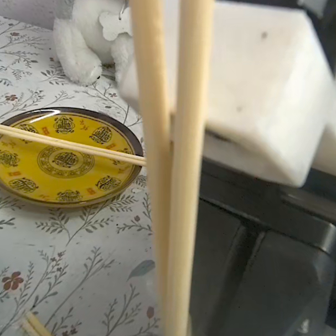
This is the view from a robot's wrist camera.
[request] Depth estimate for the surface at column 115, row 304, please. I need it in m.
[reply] 0.267 m
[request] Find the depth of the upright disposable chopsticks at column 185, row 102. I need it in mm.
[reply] 58 mm
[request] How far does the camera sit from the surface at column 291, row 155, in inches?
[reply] 2.4 in
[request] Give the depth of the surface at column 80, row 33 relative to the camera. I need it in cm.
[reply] 49.5 cm
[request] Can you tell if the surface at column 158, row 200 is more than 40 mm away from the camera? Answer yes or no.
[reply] Yes
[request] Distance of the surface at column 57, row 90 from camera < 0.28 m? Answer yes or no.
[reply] No
